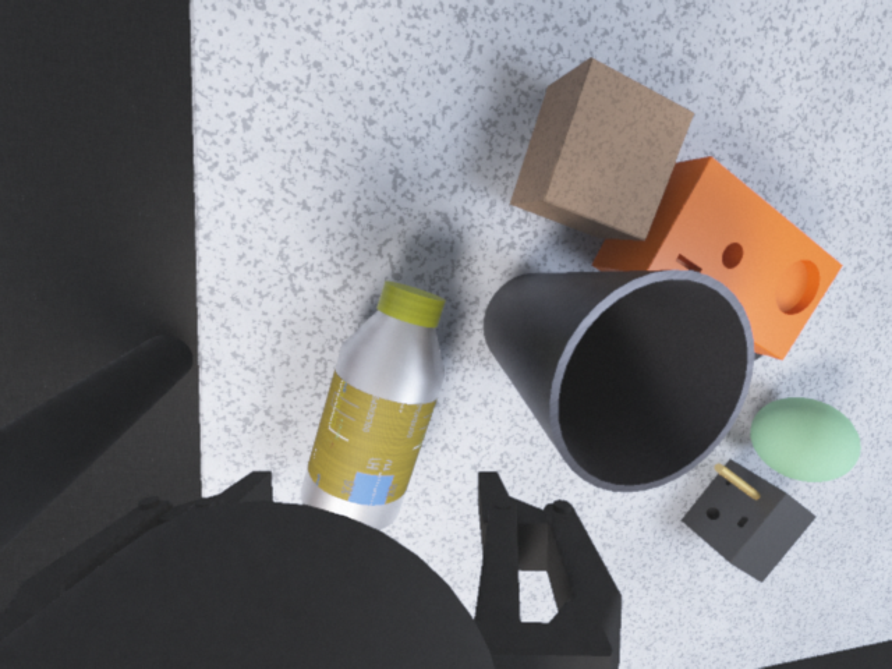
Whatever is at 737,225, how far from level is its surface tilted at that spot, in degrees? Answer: 0°
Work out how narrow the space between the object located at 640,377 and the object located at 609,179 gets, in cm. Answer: 2.4 cm
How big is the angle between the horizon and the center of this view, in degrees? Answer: 69°
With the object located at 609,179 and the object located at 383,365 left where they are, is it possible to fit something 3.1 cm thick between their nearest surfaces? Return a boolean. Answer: true
